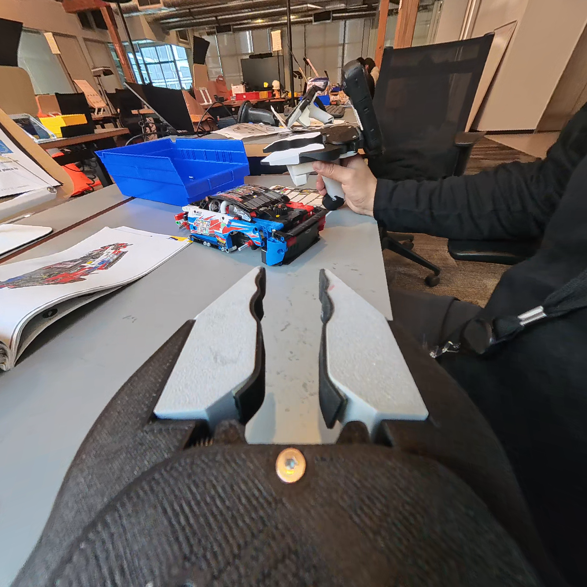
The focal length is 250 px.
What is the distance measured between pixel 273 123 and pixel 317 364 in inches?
37.26

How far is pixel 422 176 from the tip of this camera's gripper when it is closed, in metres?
1.324

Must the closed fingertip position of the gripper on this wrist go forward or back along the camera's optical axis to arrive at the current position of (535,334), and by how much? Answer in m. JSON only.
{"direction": "forward", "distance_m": 0.025}

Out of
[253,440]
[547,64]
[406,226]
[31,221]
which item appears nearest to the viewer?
[253,440]

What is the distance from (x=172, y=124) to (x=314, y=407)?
1.051 m

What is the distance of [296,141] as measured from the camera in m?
0.411

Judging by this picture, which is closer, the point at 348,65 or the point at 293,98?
the point at 348,65

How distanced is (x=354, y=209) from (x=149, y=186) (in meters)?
0.461

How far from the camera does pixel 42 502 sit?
14.6cm

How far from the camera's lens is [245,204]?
0.339 m

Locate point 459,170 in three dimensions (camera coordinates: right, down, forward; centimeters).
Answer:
(70.1, -52.1, 104.0)

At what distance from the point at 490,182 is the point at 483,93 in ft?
20.187

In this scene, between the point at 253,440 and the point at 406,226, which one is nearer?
the point at 253,440

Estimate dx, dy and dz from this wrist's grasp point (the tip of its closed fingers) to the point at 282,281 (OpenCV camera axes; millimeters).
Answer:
(-13, 0, 156)

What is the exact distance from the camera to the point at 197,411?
0.063 m

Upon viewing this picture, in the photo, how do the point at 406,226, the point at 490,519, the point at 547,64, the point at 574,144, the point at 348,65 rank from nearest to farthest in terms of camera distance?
the point at 490,519
the point at 574,144
the point at 348,65
the point at 406,226
the point at 547,64

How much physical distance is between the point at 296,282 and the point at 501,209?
29.7cm

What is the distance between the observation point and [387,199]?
0.403 meters

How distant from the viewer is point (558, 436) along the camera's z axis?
15.0 centimetres

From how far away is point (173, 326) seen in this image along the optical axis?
256 millimetres

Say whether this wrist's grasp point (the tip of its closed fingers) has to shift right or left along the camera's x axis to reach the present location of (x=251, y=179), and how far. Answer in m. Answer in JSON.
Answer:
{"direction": "left", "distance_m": 0.121}

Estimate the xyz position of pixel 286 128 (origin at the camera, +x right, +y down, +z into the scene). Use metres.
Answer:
(-0.024, -0.538, 0.802)

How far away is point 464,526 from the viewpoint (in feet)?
0.138

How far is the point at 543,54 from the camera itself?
12.700 feet

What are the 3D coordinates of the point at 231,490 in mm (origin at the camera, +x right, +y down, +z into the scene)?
(-12, 37, 46)

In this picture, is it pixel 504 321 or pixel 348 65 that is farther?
pixel 348 65

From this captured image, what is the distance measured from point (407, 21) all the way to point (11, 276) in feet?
13.492
